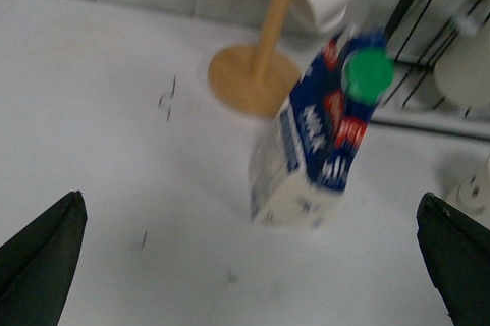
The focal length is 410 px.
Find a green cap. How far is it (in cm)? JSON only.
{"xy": [368, 70], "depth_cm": 26.0}
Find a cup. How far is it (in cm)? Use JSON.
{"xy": [486, 68], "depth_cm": 40.1}
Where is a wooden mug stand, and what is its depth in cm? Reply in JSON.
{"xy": [253, 77], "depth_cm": 51.1}
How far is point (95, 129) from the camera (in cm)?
45.2
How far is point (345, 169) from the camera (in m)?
0.290
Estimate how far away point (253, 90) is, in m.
0.502
